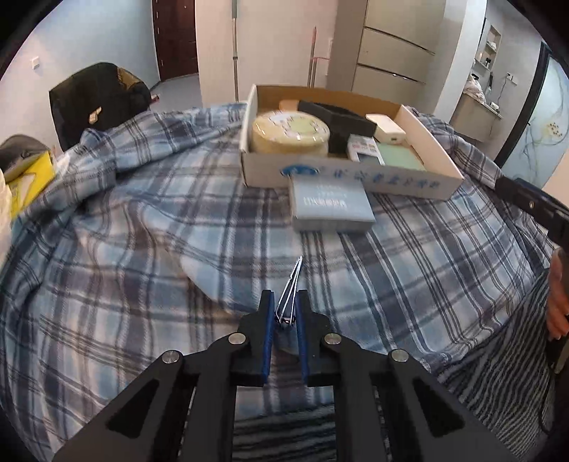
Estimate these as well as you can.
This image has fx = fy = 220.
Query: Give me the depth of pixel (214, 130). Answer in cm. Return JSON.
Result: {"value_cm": 24.8}
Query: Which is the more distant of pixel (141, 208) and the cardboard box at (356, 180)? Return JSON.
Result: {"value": "cardboard box at (356, 180)"}
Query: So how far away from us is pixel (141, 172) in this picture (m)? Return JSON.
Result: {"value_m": 0.202}
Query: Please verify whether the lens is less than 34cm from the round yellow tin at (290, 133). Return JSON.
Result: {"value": true}
